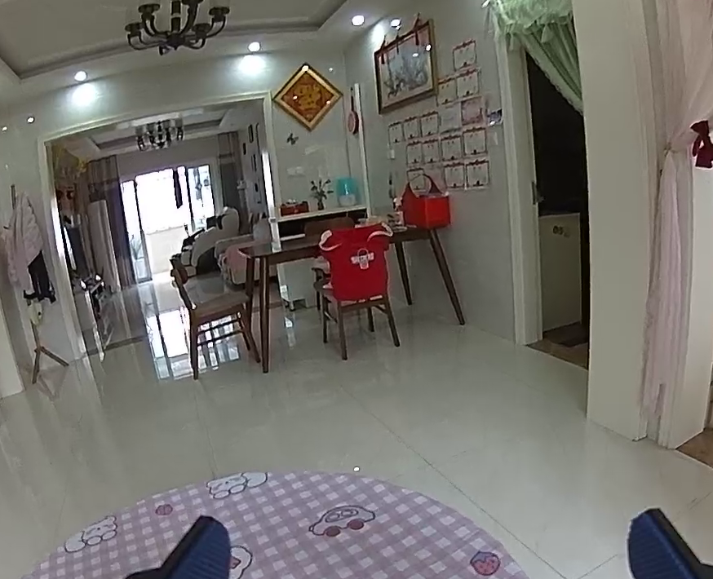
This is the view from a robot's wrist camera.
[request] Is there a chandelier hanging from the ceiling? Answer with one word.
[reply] Yes
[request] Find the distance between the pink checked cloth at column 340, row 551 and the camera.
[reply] 0.42 m.
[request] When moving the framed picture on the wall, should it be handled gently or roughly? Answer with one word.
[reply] Gently
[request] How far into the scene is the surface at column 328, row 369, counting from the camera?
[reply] 2.89 m.
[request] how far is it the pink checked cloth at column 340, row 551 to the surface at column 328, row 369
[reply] 2.48 m.
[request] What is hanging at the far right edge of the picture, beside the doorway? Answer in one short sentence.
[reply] It is a pale pink curtain.
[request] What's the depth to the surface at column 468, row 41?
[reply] 2.84 m.
